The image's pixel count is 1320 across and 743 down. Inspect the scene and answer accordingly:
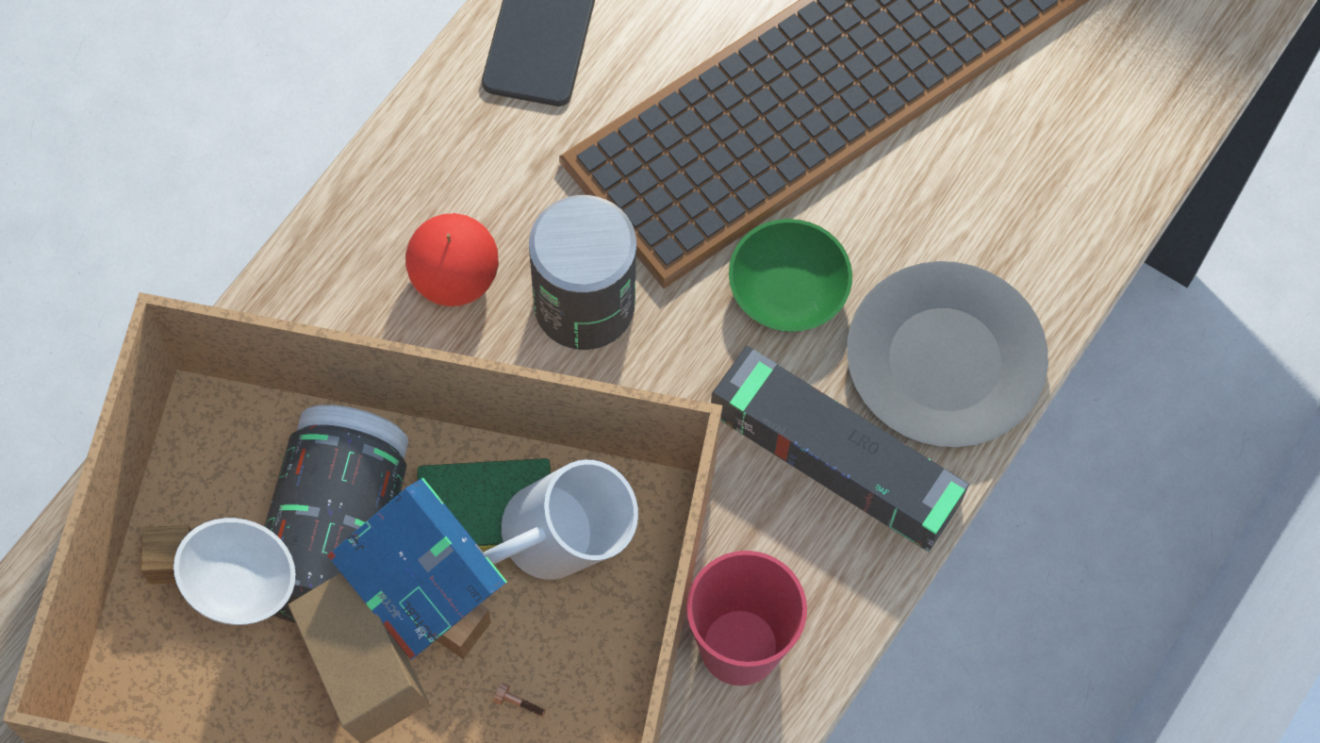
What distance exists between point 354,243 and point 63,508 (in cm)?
28.3

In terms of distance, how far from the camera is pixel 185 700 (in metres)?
1.571

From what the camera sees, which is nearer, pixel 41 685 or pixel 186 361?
pixel 41 685

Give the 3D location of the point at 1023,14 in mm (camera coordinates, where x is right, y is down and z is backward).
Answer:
(278, -273, -1772)

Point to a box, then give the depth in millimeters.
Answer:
(838, 448), 1607 millimeters

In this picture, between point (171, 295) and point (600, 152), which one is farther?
point (171, 295)

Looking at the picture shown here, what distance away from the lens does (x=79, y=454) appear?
2518 millimetres

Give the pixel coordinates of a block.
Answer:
[161, 552]

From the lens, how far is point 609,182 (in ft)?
5.613

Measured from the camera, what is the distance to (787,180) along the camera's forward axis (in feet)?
5.631

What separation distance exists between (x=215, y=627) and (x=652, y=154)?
470mm

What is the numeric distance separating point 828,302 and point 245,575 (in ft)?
1.528

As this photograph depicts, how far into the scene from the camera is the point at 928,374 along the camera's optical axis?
1.671 metres

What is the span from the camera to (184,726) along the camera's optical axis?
1.564 metres

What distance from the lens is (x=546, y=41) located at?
176.6 centimetres

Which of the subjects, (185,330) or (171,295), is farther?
(171,295)

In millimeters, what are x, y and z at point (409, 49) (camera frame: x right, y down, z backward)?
(-294, -378, -2718)

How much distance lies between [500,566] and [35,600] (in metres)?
0.321

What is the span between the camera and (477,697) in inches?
62.01
